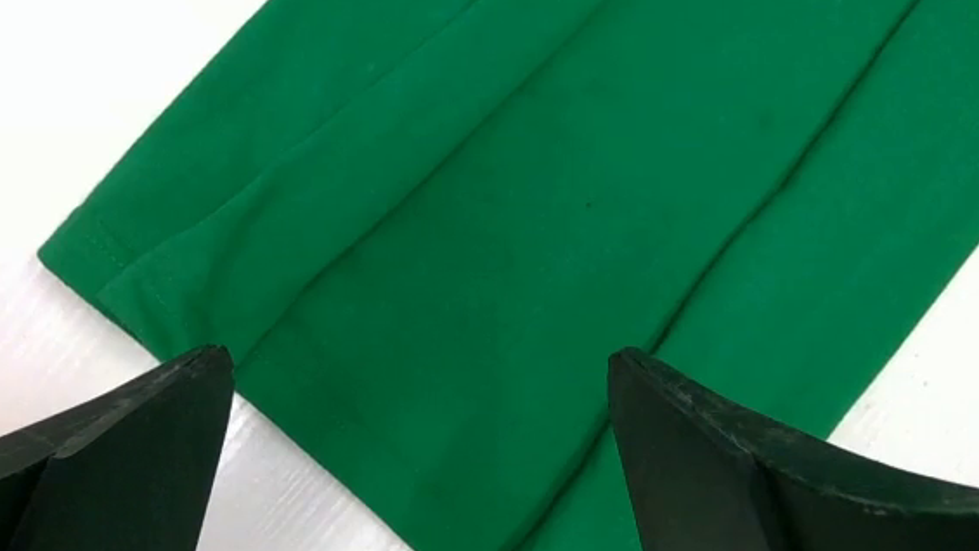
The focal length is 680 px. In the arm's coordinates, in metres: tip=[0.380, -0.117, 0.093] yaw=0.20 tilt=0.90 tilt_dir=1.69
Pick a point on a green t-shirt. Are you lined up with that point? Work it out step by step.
Green t-shirt: at (567, 111)
Where the gripper would land if lowered straight down: (407, 336)
Gap right in the image ≈ 0.055 m
Gap up in the image ≈ 0.076 m
Image right, in the arm's axes = (cos(yaw), sin(yaw)) = (cos(0.20), sin(0.20)) = (0.980, 0.199)
Image up, in the arm's axes = (-sin(yaw), cos(yaw)) = (-0.199, 0.980)
Move = gap right * image right + gap up * image up = 0.055 * (0.980, 0.199) + 0.076 * (-0.199, 0.980) = (0.039, 0.085) m
New position = tip + move = (0.380, -0.117) + (0.039, 0.085) = (0.419, -0.032) m
Distance to move = sqrt(0.039^2 + 0.085^2) = 0.094 m
Lined up (within 0.02 m)? 0.094 >= 0.02, so no
